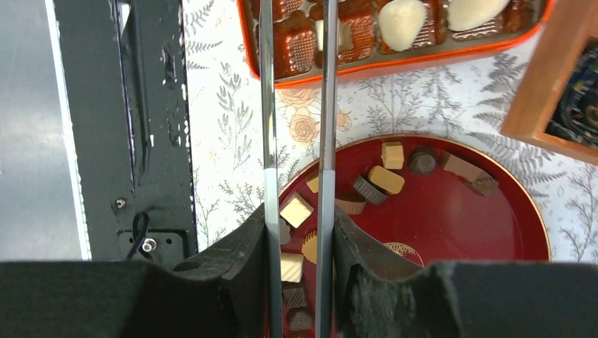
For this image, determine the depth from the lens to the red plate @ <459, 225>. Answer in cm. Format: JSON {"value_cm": 31.5}
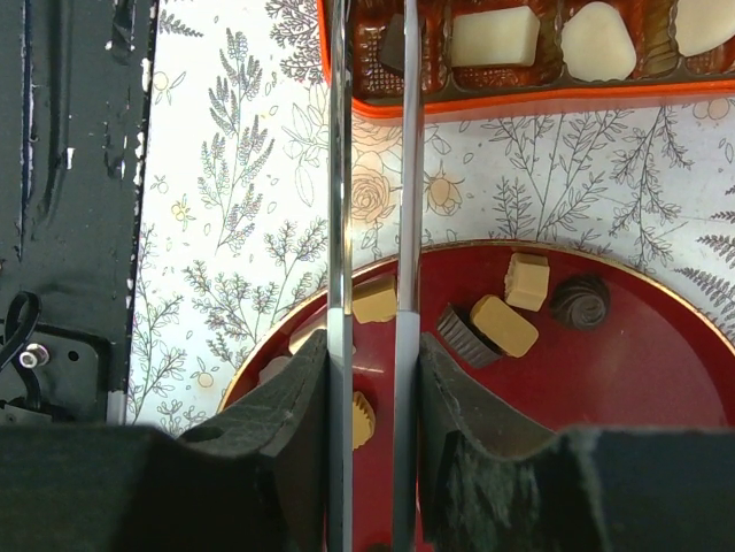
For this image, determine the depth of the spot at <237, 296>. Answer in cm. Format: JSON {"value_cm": 27.0}
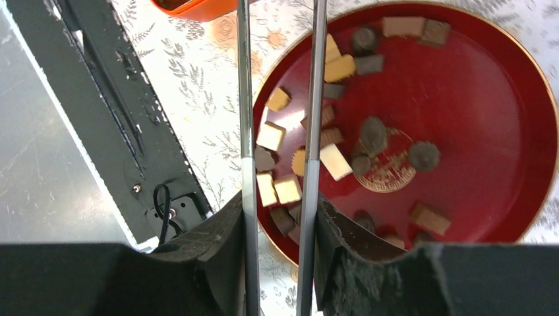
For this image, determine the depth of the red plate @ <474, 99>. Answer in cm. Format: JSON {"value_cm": 28.0}
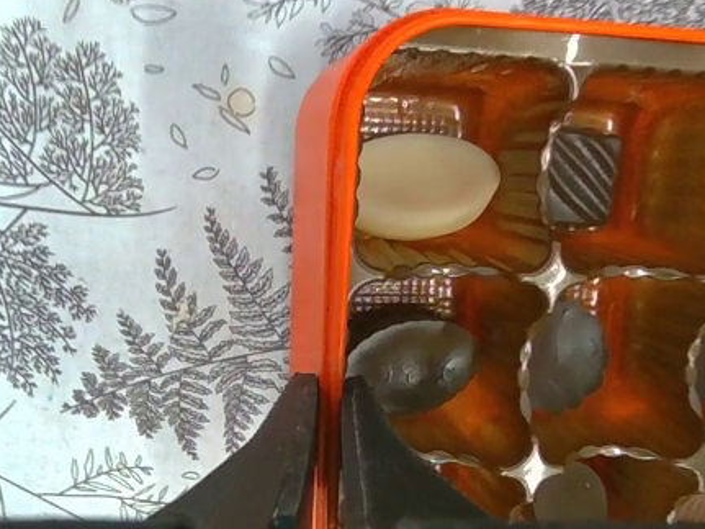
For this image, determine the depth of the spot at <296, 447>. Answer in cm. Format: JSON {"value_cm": 9.9}
